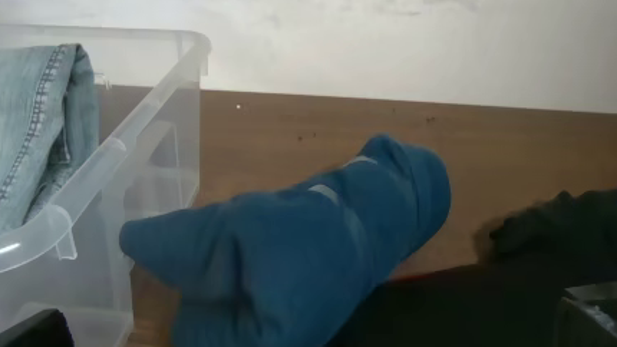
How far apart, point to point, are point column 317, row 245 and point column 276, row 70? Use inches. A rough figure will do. 17 in
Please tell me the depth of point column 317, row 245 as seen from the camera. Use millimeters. 225 mm
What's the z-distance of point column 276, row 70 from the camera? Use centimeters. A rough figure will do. 61 cm
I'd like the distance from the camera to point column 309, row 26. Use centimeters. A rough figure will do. 58 cm
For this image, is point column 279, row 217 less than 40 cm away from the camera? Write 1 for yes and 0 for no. 1
